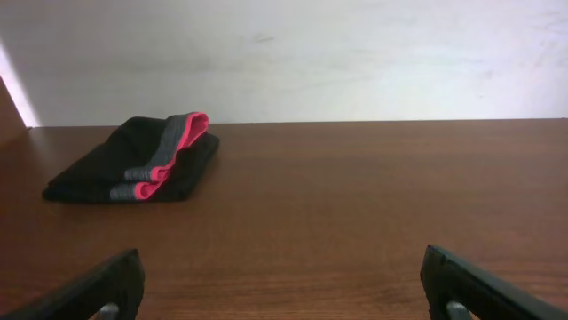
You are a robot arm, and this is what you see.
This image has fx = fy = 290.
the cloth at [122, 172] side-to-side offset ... left: 226 millimetres
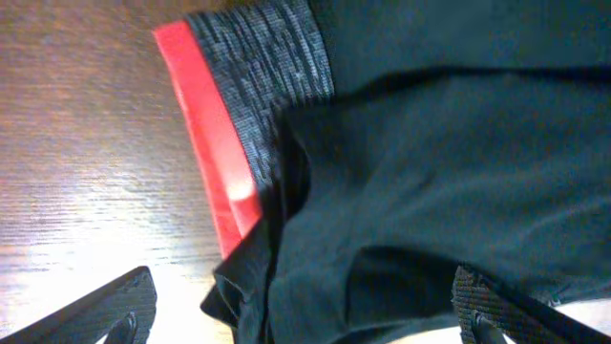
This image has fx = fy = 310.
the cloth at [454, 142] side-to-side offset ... right: 71 millimetres
